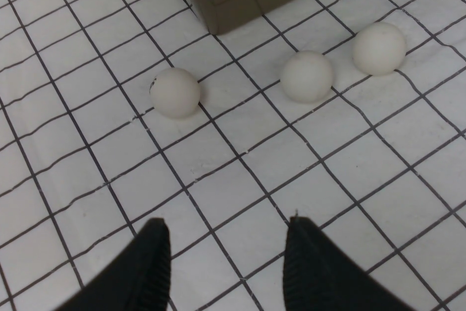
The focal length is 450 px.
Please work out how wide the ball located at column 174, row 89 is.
I'd estimate 3.9 cm.
